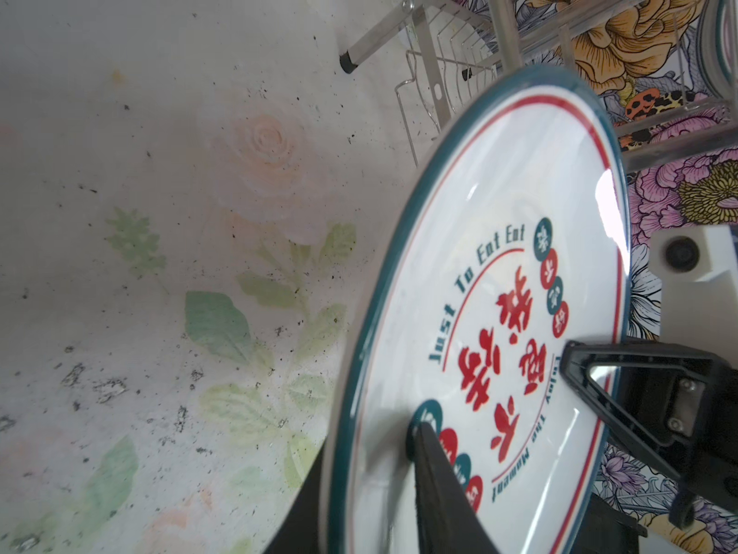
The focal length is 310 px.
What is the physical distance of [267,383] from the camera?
0.21m

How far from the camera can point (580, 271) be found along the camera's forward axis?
0.513ft

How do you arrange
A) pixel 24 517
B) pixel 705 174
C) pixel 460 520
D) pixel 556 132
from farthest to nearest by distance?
pixel 705 174, pixel 24 517, pixel 556 132, pixel 460 520

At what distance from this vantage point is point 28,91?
14.5cm

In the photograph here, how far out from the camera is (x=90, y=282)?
0.15 metres

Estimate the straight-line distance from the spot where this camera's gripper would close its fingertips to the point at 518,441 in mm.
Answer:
84

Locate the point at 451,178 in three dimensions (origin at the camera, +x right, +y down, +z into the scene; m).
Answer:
(0.020, -0.022, 0.074)

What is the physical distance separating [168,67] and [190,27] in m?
0.04

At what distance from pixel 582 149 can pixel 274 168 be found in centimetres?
19.5

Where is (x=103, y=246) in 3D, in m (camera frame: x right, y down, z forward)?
(-0.131, -0.014, 0.159)

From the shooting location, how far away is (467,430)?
11.2 centimetres

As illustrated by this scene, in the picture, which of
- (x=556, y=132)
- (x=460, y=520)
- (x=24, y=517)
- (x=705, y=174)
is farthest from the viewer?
(x=705, y=174)

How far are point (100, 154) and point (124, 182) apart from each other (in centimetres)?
1.5

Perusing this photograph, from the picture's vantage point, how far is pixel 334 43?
0.961 feet

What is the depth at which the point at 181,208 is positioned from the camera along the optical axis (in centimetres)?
18.7

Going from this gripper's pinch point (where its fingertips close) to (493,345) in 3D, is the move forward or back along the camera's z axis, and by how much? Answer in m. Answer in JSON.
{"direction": "forward", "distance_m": 0.023}

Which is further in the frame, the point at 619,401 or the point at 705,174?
the point at 705,174

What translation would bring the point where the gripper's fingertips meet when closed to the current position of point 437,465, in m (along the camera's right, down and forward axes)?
(0.013, -0.005, -0.019)

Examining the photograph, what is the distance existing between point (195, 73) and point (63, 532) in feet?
0.76

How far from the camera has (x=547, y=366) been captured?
6.20 inches

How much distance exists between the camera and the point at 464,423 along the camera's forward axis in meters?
0.11

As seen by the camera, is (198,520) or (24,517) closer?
(24,517)

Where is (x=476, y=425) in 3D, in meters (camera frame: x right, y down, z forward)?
(0.040, 0.051, 0.116)

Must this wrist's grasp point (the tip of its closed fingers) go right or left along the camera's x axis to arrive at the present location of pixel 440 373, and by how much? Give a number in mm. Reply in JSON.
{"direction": "right", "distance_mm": 18}

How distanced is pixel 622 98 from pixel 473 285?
28.26 inches

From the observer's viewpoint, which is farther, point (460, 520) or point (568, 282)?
point (568, 282)
